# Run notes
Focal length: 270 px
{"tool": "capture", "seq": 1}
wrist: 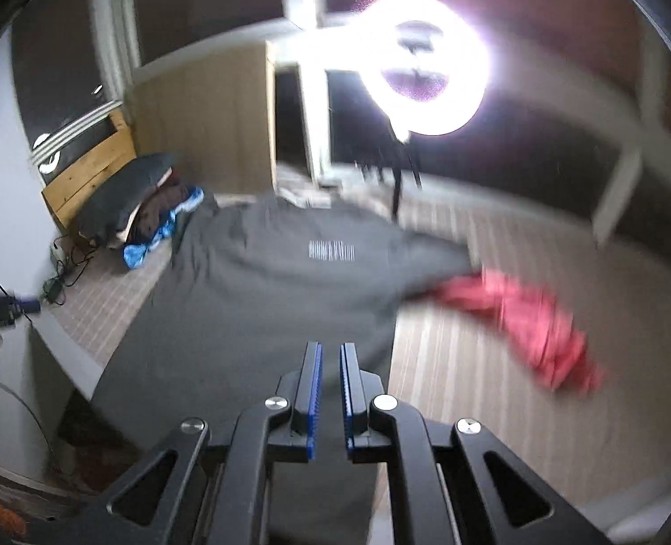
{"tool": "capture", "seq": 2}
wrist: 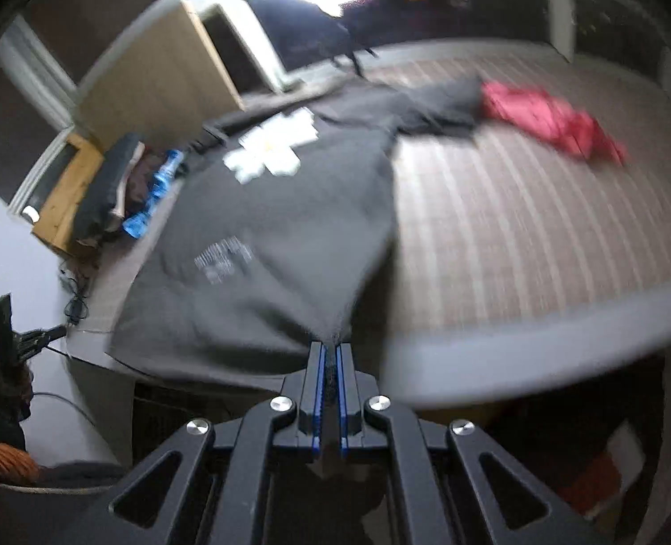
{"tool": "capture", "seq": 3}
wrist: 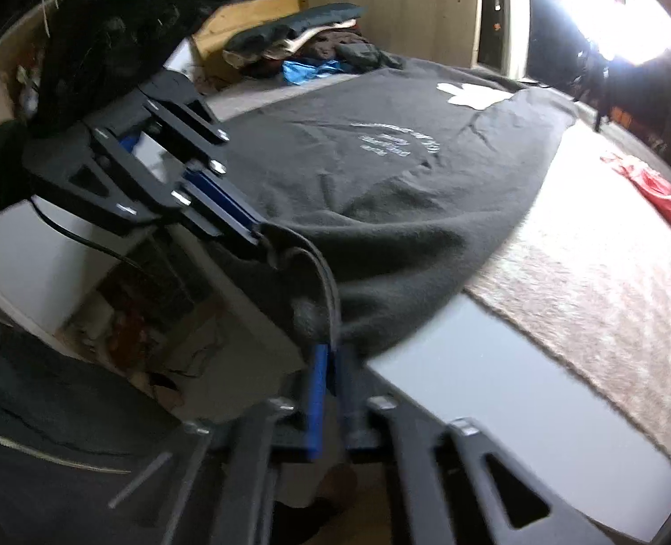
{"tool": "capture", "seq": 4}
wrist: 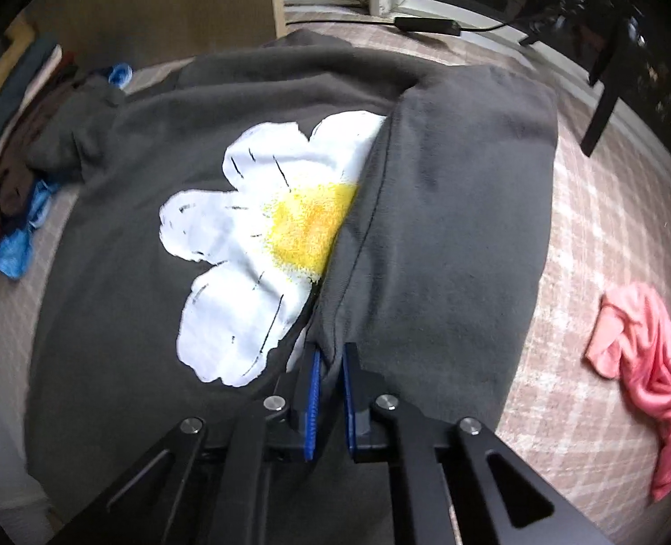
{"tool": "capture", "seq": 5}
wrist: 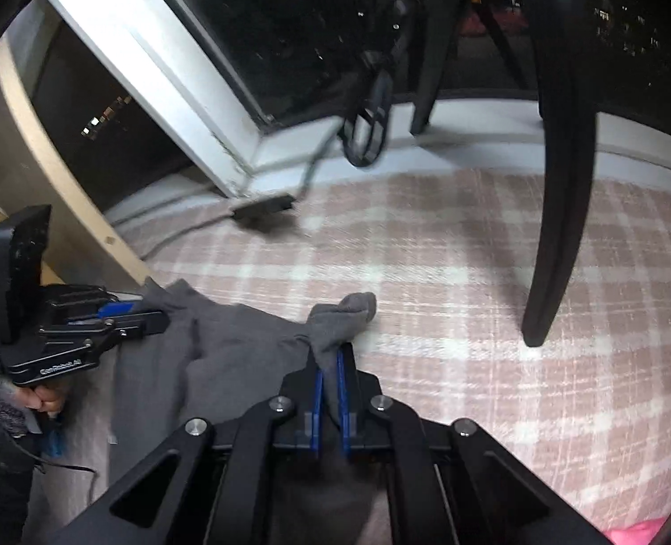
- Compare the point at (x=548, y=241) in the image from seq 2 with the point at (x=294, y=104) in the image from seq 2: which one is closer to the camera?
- the point at (x=548, y=241) in the image from seq 2
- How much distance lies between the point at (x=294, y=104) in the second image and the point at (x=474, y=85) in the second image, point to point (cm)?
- 37.1 centimetres
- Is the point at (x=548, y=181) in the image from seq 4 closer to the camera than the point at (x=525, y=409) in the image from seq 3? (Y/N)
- N
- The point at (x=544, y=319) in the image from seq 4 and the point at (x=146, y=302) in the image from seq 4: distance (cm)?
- 23.1 centimetres
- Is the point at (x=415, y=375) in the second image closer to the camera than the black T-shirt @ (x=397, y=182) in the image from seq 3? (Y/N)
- N
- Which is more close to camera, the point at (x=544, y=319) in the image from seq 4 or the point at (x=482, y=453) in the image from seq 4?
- the point at (x=482, y=453) in the image from seq 4
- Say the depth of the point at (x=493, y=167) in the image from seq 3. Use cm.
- 20.7 centimetres
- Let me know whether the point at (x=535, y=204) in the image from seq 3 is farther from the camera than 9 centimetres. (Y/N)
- Y
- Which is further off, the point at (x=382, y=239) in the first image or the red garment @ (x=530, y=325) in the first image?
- the point at (x=382, y=239) in the first image
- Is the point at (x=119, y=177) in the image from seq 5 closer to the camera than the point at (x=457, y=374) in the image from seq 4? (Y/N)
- N
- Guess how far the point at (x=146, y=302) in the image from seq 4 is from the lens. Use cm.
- 13.5 centimetres
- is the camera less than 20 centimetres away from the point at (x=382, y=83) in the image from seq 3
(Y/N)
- N
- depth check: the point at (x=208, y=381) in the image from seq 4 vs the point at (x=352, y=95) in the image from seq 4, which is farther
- the point at (x=352, y=95) in the image from seq 4
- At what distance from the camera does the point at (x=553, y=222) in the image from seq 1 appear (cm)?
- 61.9 centimetres
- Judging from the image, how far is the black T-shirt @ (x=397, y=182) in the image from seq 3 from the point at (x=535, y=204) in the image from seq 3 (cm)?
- 12.4 centimetres
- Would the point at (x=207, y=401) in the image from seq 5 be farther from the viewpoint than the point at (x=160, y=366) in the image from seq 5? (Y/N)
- N
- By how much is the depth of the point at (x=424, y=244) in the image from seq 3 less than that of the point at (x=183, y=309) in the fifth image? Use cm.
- 2.7 centimetres
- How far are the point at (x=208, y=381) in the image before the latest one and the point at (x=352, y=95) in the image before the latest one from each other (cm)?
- 19.4 centimetres
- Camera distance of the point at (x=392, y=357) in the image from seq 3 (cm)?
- 13.7 centimetres
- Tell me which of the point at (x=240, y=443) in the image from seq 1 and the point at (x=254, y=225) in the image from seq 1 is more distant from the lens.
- the point at (x=254, y=225) in the image from seq 1
